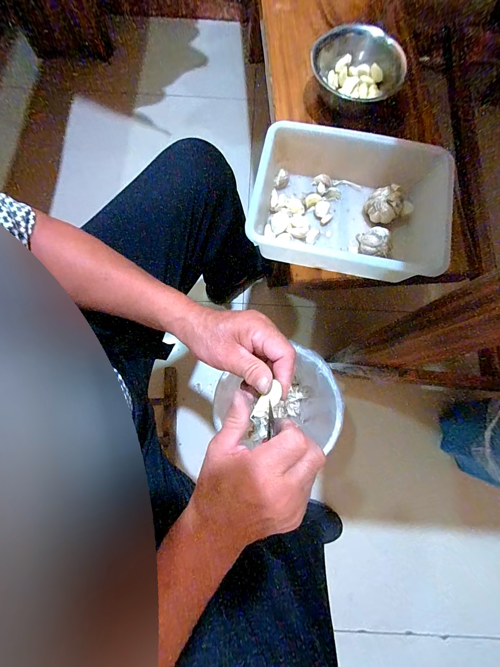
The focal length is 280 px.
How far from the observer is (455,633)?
2.171 feet

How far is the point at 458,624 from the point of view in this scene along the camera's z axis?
0.672 metres

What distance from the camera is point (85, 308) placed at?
31.8 centimetres

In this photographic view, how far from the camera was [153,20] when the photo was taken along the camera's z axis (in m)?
1.099

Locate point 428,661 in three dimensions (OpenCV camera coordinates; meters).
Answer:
(0.422, 0.775, 0.661)

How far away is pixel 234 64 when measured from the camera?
3.610 ft

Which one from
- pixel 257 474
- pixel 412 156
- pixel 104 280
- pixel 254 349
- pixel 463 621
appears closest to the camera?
pixel 257 474

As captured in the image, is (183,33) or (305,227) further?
(183,33)

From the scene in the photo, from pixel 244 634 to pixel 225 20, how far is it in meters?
1.829

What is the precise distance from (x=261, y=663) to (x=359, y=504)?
0.514m

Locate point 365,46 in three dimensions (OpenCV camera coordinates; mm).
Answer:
(200, -495, 482)

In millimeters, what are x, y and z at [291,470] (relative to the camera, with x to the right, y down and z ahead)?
(32, 106, 216)

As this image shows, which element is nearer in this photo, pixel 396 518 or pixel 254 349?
pixel 254 349

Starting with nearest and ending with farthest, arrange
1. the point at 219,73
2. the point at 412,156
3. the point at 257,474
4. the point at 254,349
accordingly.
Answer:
the point at 257,474
the point at 254,349
the point at 412,156
the point at 219,73

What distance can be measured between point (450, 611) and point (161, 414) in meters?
0.870

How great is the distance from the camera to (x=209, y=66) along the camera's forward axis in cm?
109.1

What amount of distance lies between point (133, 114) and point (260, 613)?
143.3cm

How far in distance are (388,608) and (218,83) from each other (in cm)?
176.4

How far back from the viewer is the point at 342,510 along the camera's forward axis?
0.732 m

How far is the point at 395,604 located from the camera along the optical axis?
0.707 m

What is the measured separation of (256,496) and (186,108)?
1320mm

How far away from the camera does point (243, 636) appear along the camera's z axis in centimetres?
32.4

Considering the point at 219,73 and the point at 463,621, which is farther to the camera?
the point at 219,73
